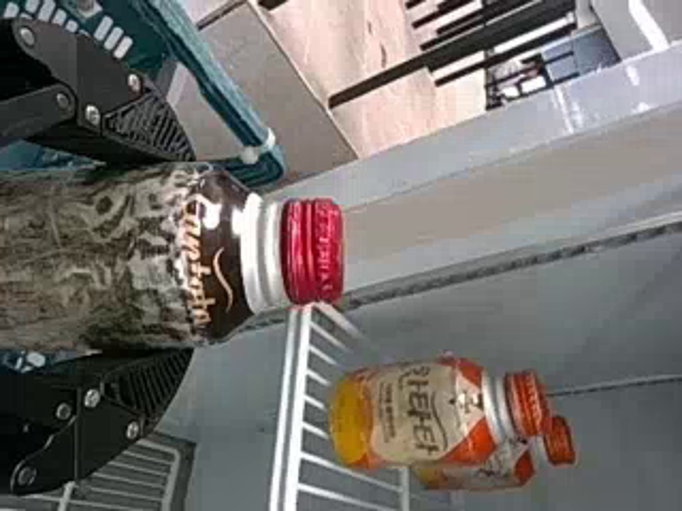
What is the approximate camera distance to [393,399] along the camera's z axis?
0.279 m

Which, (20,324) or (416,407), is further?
(416,407)

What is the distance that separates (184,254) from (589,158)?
19.8 cm

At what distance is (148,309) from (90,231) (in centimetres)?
3.0

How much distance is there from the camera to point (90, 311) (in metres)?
0.146

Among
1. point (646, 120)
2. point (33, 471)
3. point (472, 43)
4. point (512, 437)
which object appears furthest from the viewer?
point (472, 43)

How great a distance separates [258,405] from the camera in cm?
57.6

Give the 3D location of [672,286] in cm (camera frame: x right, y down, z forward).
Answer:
(22.9, 2.1, 31.4)

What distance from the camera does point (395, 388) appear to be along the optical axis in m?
0.282

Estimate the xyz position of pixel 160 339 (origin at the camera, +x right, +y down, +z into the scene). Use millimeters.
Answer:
(-58, 27, 150)

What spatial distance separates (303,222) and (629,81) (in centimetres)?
17.2

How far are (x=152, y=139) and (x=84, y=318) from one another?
0.202 ft

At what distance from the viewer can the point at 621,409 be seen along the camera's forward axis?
18.64 inches

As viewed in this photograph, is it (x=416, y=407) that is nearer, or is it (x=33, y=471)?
(x=33, y=471)

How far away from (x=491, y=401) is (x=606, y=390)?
30.2cm

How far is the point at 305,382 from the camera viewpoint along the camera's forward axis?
30.7 centimetres

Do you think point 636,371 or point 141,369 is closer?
point 141,369

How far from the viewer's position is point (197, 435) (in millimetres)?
729

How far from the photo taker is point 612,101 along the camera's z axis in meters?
0.214

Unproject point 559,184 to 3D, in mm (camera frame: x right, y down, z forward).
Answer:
(116, -38, 243)

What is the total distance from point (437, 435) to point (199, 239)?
18.8 centimetres

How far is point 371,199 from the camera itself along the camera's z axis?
0.264 meters

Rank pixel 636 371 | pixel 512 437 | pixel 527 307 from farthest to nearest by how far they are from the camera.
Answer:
pixel 636 371 > pixel 527 307 > pixel 512 437
